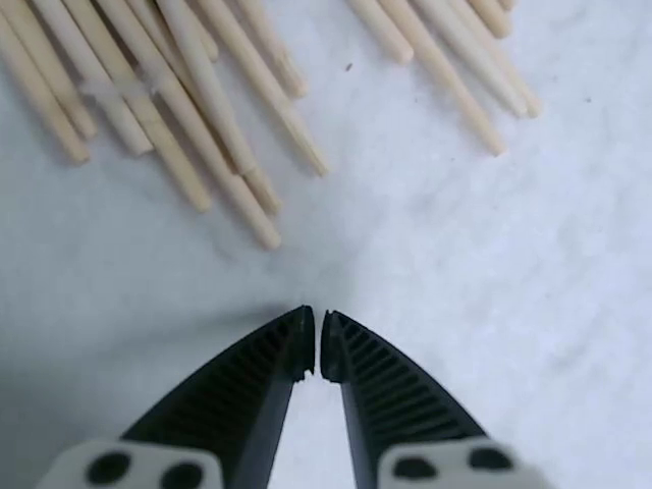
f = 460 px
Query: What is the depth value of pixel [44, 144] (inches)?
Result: The depth is 4.5 inches.
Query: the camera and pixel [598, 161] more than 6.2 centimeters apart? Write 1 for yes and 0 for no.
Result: 1
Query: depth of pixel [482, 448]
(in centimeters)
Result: 7.6 centimeters, roughly.
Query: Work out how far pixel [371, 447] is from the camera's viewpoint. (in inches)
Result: Roughly 3.2 inches.
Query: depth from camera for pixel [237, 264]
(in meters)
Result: Close to 0.125 meters.
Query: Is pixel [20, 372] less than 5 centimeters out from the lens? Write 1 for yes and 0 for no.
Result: 0
